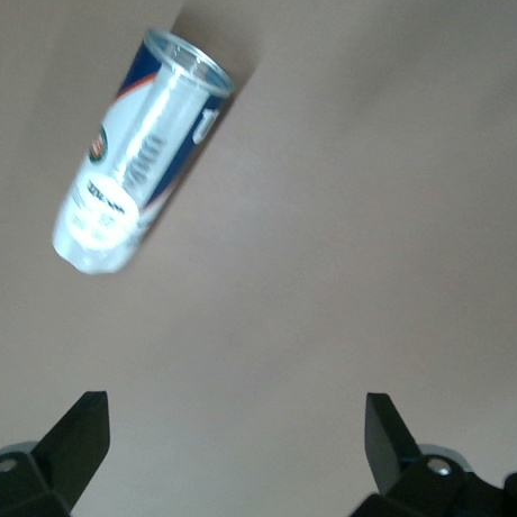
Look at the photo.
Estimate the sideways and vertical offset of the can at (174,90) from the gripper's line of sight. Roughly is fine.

52mm left and 162mm up

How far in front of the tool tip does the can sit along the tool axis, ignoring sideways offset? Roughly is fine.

151mm

